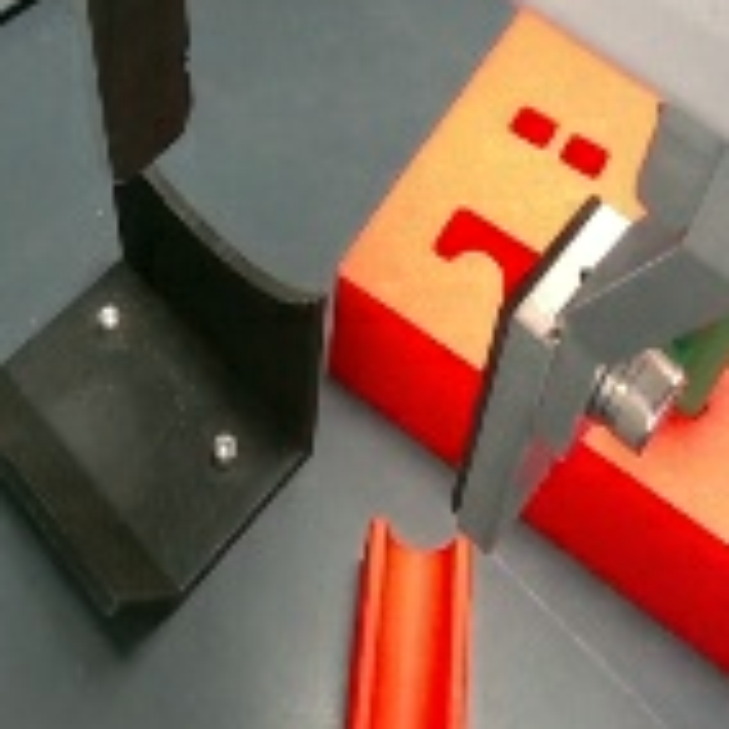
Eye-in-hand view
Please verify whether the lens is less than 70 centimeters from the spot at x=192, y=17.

Yes

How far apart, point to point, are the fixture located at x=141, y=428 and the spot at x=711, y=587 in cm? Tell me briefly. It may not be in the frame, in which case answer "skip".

Around 22.3 centimeters.

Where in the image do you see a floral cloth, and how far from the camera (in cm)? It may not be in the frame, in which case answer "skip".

skip

